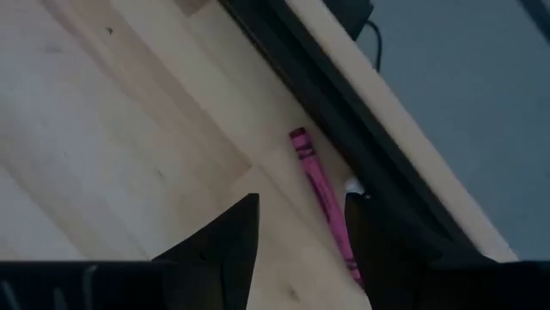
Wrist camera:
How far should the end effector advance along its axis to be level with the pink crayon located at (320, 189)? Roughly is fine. 30 millimeters.
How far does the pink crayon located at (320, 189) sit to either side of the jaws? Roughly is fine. 10 millimeters right.
